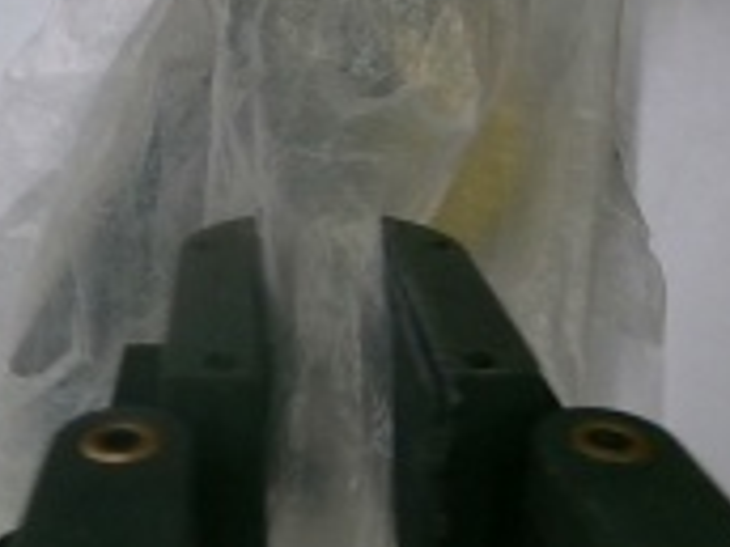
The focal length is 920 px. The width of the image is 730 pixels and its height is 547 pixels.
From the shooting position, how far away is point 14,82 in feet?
0.866

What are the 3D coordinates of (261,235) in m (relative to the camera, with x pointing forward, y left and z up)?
(0.106, 0.012, 0.004)

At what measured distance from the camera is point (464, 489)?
0.079 m

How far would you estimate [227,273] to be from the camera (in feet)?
0.311

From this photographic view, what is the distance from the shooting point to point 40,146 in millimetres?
248

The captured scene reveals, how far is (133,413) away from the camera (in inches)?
2.89

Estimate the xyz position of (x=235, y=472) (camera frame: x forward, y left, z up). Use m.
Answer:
(0.076, 0.011, -0.016)

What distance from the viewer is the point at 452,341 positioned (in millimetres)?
84

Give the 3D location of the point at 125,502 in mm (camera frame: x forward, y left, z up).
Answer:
(64, 17, -16)

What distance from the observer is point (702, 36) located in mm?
303

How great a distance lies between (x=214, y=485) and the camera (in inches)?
2.98

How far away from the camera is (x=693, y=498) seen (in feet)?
0.226
